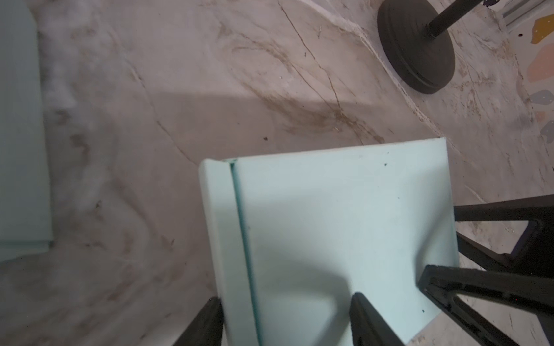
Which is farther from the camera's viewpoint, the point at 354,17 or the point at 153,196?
the point at 354,17

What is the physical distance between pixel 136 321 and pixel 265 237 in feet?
0.268

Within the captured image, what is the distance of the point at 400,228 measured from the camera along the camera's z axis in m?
0.114

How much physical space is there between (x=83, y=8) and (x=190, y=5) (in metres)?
0.058

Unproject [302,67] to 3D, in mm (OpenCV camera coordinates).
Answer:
(21, -80, 185)

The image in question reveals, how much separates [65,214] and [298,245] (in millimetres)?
108

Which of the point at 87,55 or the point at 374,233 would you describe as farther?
the point at 87,55

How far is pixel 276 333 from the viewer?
0.078 meters

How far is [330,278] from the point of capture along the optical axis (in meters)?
0.091

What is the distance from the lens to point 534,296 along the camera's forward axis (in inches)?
3.35

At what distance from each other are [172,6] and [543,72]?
2.146 feet

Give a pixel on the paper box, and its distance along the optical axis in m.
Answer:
(333,221), 0.094 m

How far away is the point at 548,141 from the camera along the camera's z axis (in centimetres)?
42.1

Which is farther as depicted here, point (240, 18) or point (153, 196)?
point (240, 18)

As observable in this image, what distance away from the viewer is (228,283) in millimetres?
73

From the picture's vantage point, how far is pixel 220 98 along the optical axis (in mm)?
150

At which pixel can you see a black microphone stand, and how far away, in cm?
[415,40], 23.6 cm

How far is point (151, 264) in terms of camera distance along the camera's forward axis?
0.374ft

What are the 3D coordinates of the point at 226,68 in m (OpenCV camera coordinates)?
(-0.034, -0.066, 0.157)
